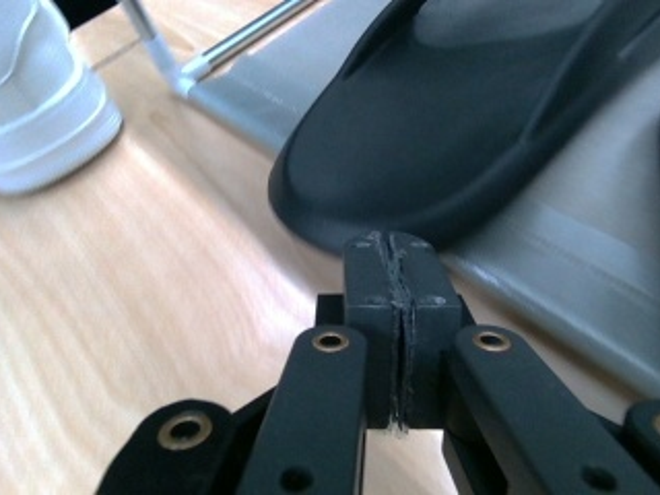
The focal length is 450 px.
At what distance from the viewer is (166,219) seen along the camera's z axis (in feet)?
0.708

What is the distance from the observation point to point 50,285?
20.8 centimetres

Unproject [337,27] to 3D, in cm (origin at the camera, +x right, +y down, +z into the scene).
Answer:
(0.5, -13.6, 27.7)

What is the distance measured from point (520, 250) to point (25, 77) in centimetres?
23.4

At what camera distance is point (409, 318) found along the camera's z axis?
0.247 feet

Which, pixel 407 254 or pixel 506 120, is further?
pixel 506 120

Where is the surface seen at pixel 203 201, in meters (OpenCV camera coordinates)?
(-0.061, -0.022, 0.218)

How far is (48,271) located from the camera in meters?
0.214

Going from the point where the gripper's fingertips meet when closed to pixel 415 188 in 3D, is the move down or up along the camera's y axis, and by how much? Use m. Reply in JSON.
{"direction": "up", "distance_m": 0.026}

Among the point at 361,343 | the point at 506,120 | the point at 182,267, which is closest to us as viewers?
the point at 361,343

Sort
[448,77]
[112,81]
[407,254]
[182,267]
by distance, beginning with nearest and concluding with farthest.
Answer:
1. [407,254]
2. [448,77]
3. [182,267]
4. [112,81]

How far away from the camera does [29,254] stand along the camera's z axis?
0.222 metres

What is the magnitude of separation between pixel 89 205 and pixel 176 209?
0.052m

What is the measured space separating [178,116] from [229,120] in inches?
1.58

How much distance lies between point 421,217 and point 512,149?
0.131 feet

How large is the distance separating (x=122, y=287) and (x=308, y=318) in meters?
0.087

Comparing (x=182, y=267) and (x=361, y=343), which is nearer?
(x=361, y=343)

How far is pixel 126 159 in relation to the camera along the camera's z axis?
24.9cm

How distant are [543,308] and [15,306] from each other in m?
0.220

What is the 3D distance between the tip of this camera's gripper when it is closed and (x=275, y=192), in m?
0.065

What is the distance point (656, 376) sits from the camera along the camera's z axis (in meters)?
0.128

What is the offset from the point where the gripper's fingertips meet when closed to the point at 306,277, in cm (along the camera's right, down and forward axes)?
(-2.3, 0.5, 6.8)

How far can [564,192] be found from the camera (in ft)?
0.560

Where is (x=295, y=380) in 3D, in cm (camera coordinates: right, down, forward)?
(-0.5, 1.8, 6.1)

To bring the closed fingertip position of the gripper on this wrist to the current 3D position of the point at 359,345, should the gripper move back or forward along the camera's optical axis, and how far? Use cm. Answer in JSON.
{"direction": "back", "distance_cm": 4.3}

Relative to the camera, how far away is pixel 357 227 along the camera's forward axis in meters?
0.139

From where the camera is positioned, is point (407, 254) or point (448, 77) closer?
point (407, 254)
